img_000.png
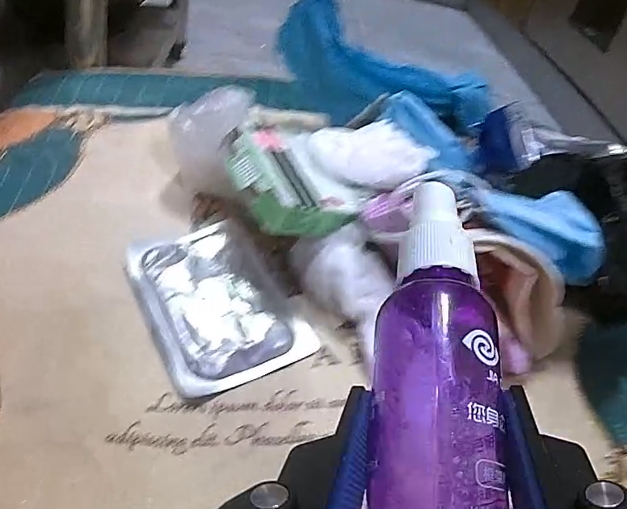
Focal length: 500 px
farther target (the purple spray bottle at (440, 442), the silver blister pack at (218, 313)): the silver blister pack
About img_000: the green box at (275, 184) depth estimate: 22.4 centimeters
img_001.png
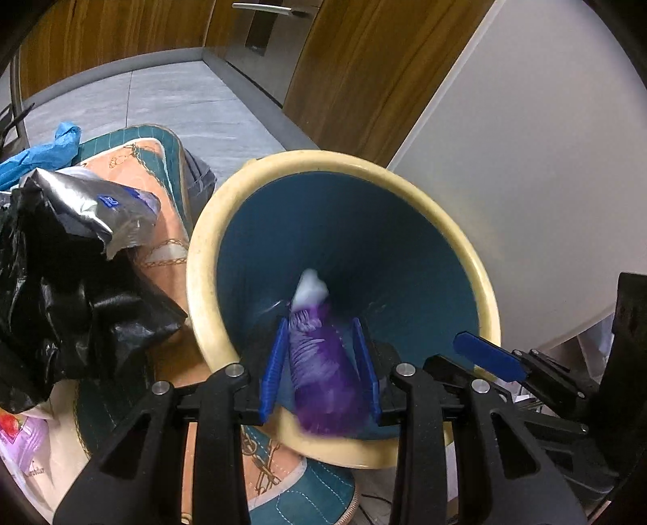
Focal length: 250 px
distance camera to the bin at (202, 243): 12.7 centimeters
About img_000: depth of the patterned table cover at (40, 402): 19.2 centimeters
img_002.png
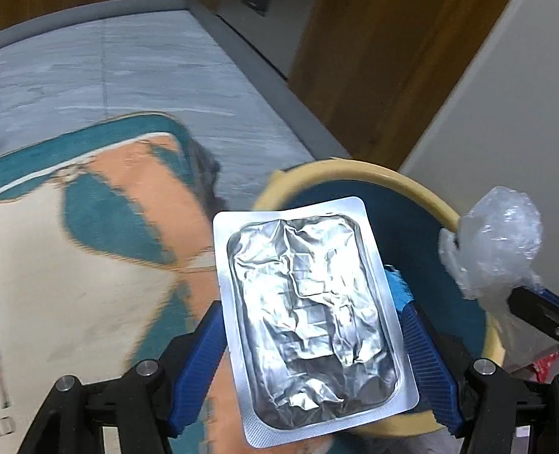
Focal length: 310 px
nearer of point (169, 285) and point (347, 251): point (347, 251)
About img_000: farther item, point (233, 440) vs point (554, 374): point (554, 374)
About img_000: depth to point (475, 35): 141.5 centimeters
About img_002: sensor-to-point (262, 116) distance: 77.6 centimeters
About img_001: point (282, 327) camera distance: 10.8 centimeters
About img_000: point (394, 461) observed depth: 9.5 centimeters
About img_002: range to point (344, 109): 56.8 centimeters
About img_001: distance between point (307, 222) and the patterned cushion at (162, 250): 13.1 centimeters
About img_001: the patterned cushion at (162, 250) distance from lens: 14.9 centimeters
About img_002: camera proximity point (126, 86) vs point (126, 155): point (126, 155)
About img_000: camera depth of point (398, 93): 33.5 centimeters
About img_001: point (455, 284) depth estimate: 22.0 centimeters
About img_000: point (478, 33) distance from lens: 143.8 centimeters
